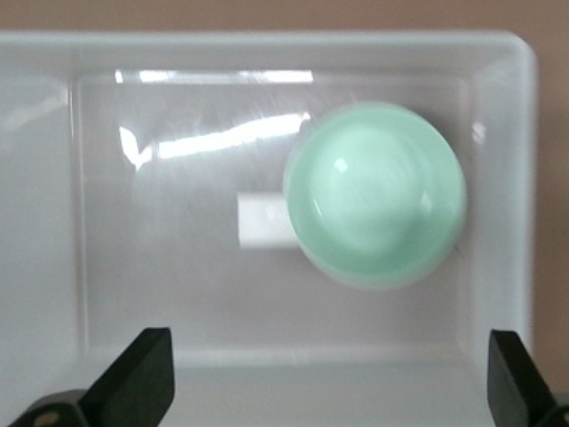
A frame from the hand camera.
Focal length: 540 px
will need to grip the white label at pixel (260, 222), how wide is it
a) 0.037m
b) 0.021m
a) 0.037m
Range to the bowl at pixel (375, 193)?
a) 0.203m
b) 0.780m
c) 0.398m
c) 0.398m
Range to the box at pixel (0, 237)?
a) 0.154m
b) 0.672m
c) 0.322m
c) 0.322m
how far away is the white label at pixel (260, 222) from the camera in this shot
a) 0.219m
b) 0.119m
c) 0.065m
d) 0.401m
d) 0.401m
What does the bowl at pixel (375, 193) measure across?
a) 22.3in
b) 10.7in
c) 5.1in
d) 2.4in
c) 5.1in
